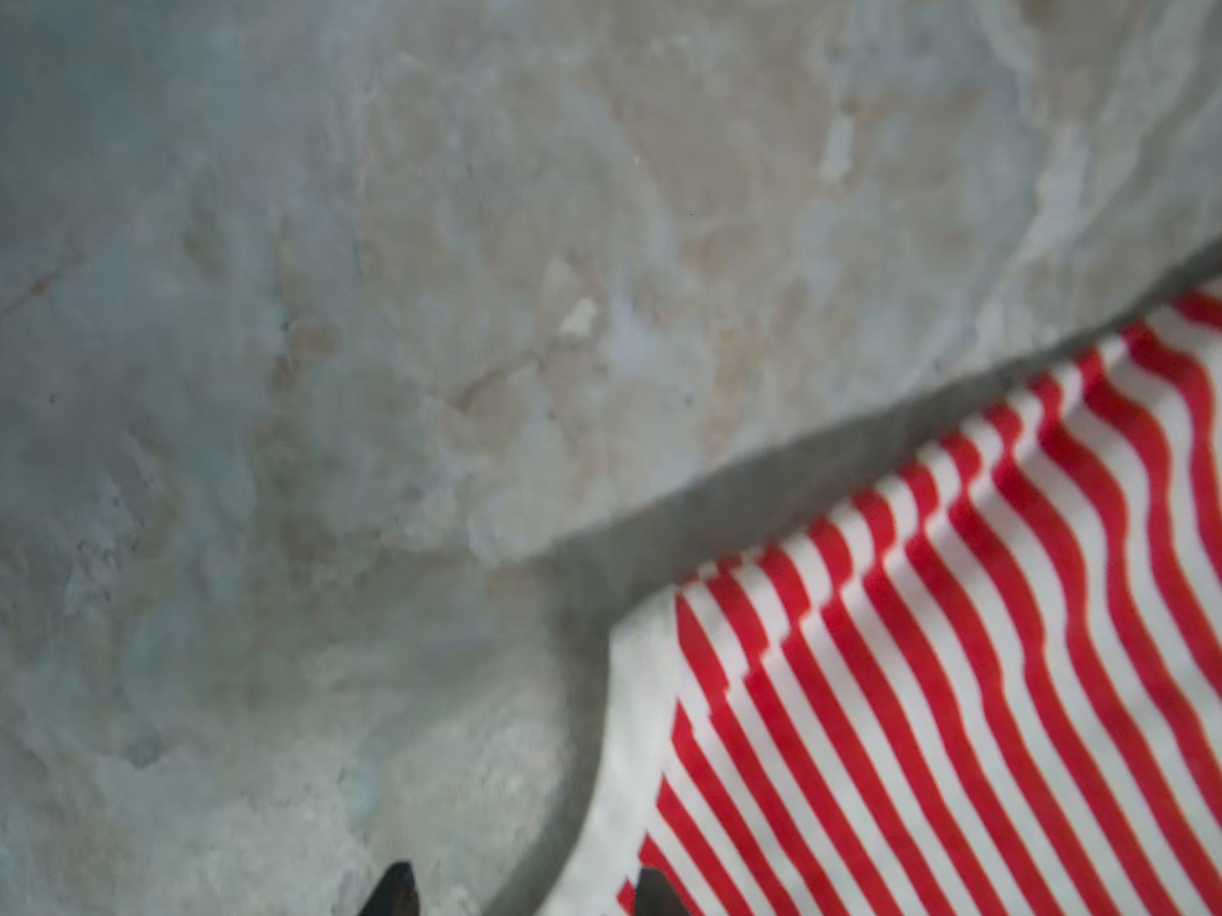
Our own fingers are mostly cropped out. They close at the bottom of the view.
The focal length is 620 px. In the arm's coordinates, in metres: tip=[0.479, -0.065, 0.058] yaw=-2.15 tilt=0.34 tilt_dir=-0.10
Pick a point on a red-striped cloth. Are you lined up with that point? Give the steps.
Red-striped cloth: pixel (1006, 766)
Where the gripper would land: (548, 745)
Gap right in the picture ≈ 0.095 m
Gap up in the picture ≈ 0.000 m
Picture right, in the arm's axes = (cos(yaw), sin(yaw)) = (cos(-2.15), sin(-2.15)) = (-0.547, -0.837)
Picture up, in the arm's axes = (-sin(yaw), cos(yaw)) = (0.837, -0.547)
Move = gap right * picture right + gap up * picture up = 0.095 * (-0.547, -0.837) + 0.000 * (0.837, -0.547) = (-0.052, -0.080) m
Target = tip + move = (0.479, -0.065) + (-0.052, -0.080) = (0.427, -0.145) m
Length of the move = sqrt((-0.052)^2 + (-0.080)^2) = 0.095 m
Lined up (within 0.02 m)? 0.095 >= 0.02, so no
